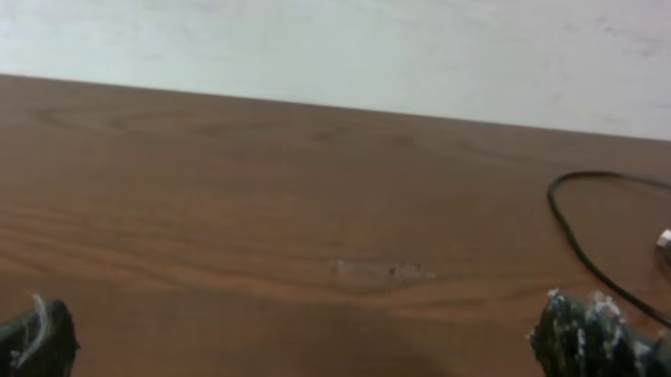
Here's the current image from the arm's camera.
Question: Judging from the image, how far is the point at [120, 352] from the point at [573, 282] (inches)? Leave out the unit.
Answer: 13.2

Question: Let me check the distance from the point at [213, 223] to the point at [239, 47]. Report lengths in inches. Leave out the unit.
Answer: 11.2

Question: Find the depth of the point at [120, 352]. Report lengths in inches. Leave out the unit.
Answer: 10.8

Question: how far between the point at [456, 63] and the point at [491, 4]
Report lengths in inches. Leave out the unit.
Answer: 3.0

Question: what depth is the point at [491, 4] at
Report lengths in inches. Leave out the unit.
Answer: 21.8

